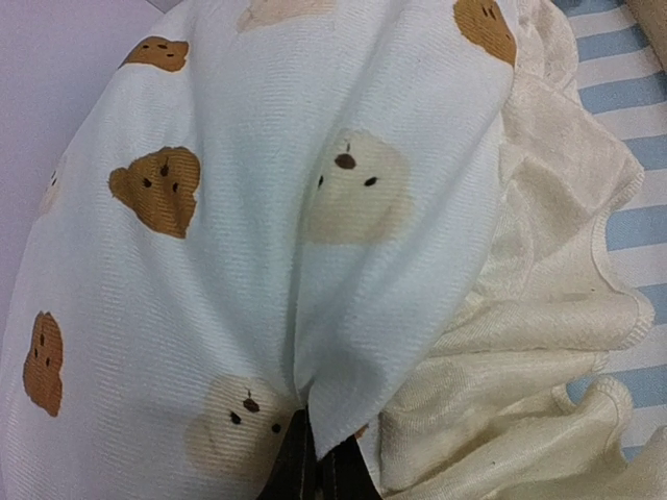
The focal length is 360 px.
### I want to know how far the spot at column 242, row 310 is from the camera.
Approx. 3.8 in.

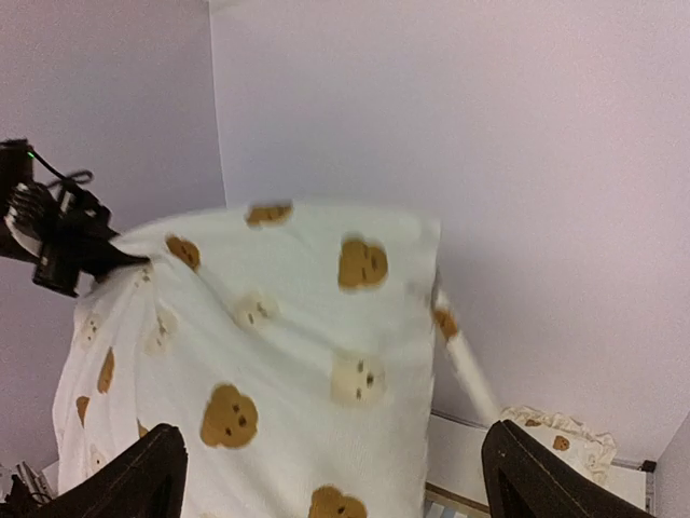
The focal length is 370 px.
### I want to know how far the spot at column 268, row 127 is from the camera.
Approx. 31.6 in.

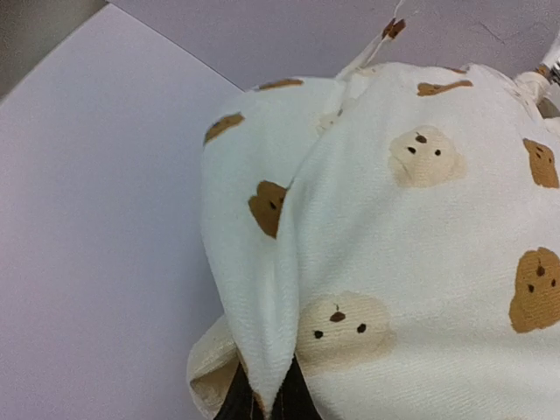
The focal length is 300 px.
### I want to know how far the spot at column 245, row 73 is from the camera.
Approx. 30.5 in.

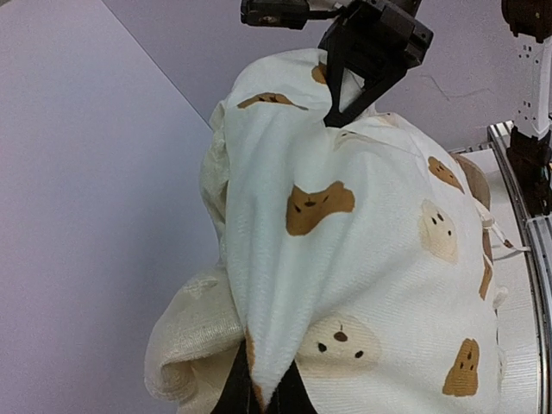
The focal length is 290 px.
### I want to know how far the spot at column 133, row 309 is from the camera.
Approx. 21.8 in.

